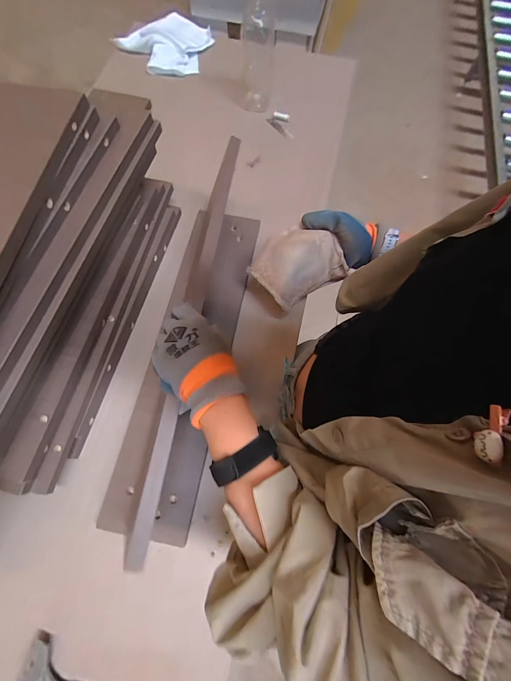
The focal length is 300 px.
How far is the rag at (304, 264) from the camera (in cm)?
49.8
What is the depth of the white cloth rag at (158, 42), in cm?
79.9
